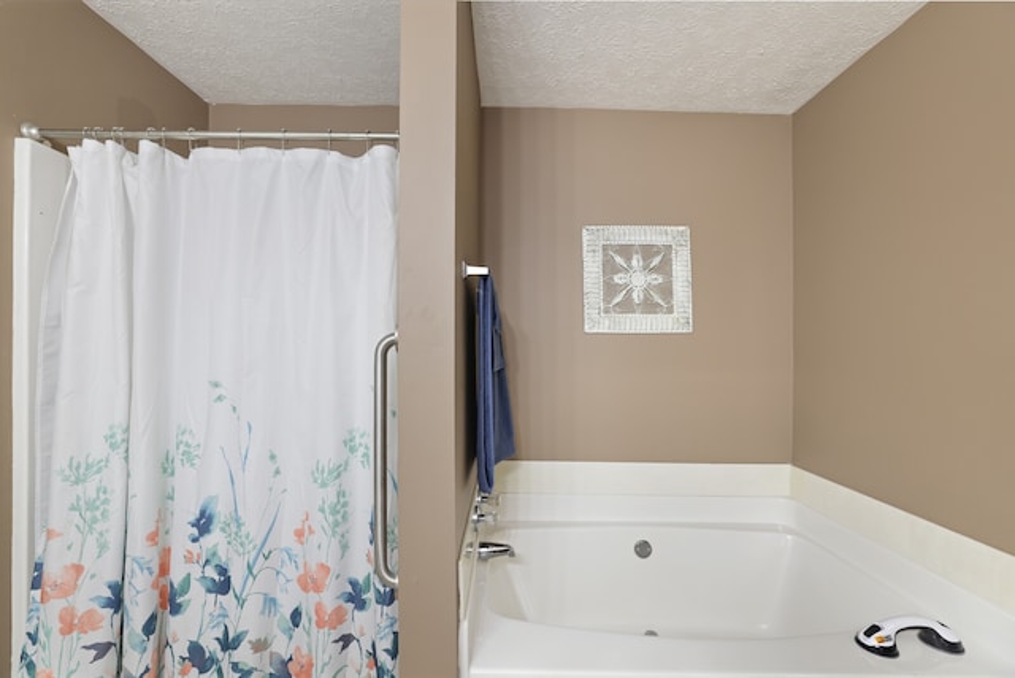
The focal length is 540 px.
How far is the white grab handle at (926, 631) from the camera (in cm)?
129.6
